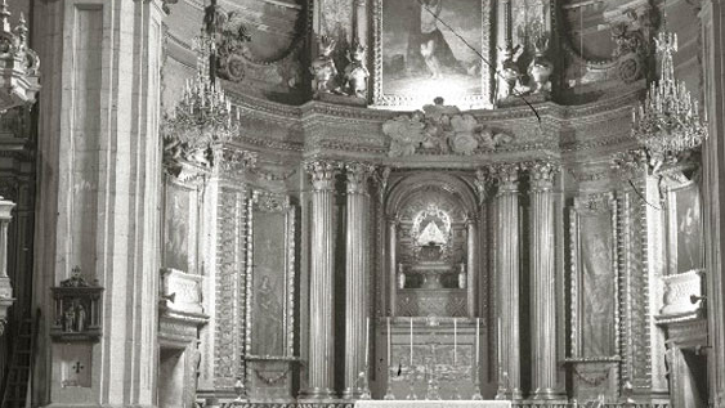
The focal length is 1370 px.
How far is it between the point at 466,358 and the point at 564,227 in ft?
9.63

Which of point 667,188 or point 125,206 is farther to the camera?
point 667,188

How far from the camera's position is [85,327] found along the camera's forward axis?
55.9 ft

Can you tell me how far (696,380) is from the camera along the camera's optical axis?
2118 centimetres

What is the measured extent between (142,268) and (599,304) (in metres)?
9.46

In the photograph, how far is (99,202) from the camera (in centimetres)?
1733

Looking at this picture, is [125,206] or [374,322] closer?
[125,206]

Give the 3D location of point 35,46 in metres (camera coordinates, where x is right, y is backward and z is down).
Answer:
(-4.23, -17.98, -2.03)

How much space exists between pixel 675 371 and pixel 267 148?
810 centimetres

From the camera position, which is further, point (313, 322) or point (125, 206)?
point (313, 322)

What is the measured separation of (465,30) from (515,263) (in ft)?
14.8

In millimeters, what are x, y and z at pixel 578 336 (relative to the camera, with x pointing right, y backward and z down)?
(3813, -23931, 2338)

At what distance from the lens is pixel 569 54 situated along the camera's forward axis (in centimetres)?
2494

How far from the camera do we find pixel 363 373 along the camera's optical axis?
23.9 meters

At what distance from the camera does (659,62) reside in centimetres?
2216

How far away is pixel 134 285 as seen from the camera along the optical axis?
57.1ft

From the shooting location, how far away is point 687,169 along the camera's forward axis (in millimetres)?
21110

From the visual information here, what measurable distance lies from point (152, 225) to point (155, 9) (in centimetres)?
288

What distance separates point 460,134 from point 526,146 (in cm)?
121

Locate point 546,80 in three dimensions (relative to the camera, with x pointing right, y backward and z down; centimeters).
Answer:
(330, -2447, -222)

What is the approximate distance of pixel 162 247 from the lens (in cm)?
2096
